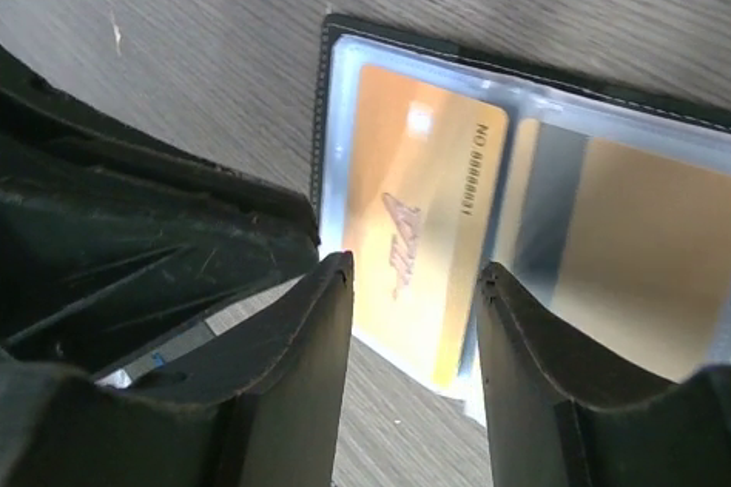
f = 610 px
Ignoring horizontal offset, is the thin credit card located at (625, 236) down or up from the tan card located at (426, 141) in the frame?
Down

Horizontally in the frame, is the thin credit card located at (625, 236) to the right or left of the hand?
Right

Using the tan card located at (426, 141) as the anchor, say whether the thin credit card located at (625, 236) is right or left of it in the image.
Right

